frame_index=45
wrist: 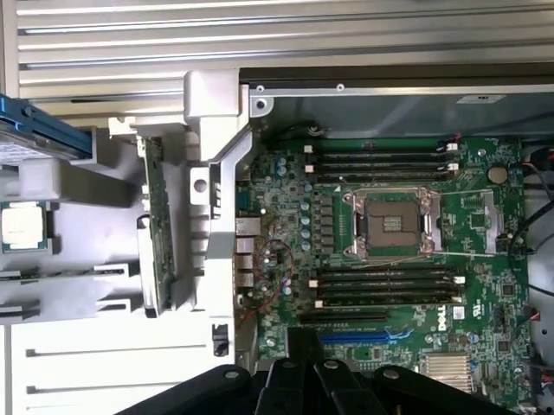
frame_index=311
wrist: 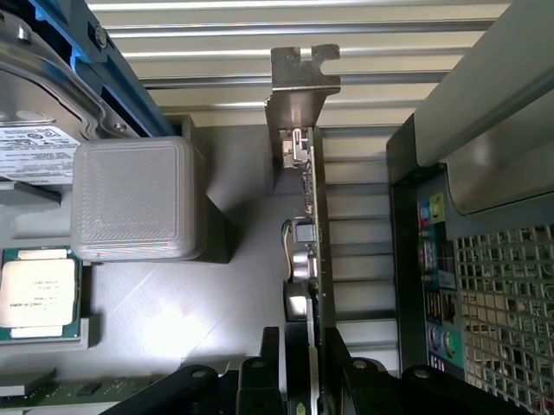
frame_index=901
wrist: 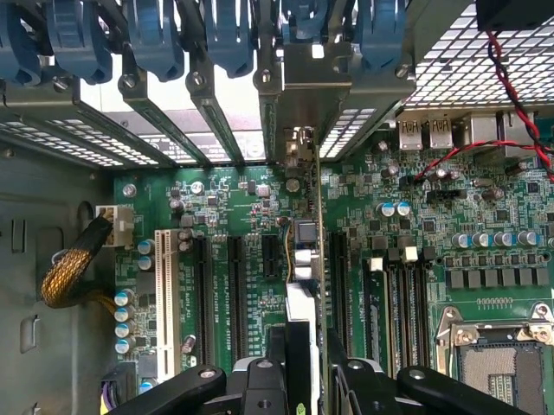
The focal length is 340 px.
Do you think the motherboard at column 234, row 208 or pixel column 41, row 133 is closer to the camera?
Pixel column 41, row 133

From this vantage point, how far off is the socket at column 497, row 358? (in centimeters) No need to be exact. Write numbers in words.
Twenty centimetres

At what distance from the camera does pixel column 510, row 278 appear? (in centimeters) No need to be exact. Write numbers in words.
Twenty centimetres

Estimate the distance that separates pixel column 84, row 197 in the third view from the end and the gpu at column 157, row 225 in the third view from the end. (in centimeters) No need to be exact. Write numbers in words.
Six centimetres

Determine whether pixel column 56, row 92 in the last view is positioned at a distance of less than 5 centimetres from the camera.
No

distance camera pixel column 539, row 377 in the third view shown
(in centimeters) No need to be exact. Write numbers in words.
Twenty centimetres

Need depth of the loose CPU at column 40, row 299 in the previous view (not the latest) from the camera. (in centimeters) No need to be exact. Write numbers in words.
Nineteen centimetres

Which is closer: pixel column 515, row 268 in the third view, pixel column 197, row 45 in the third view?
Pixel column 197, row 45 in the third view

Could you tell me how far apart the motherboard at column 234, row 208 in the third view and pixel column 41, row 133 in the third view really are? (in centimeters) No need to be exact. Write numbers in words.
Eleven centimetres

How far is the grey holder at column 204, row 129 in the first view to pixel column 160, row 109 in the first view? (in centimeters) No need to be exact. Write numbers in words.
Twenty centimetres

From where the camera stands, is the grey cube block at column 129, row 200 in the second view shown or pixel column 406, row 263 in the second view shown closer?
The grey cube block at column 129, row 200 in the second view shown

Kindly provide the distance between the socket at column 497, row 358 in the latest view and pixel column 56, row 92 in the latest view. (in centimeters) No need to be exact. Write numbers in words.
Twenty-six centimetres

